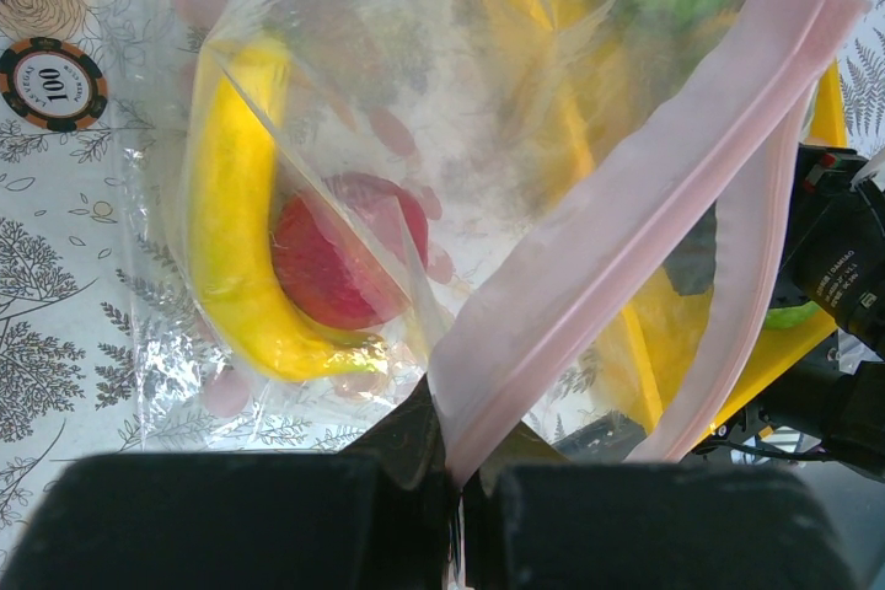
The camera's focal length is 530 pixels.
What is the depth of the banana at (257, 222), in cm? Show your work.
Real span ~ 14.7 cm
Edges: (202, 54), (308, 378)
Span in the image = sqrt((308 - 202)**2 + (378 - 54)**2) = 341 px
Depth = focal length * real span / span in the image = 530 * 14.7 / 341 = 22.8 cm
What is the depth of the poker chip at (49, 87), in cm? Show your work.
Real span ~ 4.0 cm
Edges: (28, 120), (76, 47)
Span in the image = sqrt((76 - 28)**2 + (120 - 47)**2) = 87 px
Depth = focal length * real span / span in the image = 530 * 4.0 / 87 = 24.4 cm
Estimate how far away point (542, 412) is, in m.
0.393
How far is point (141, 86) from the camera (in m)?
0.252
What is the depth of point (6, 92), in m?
0.231
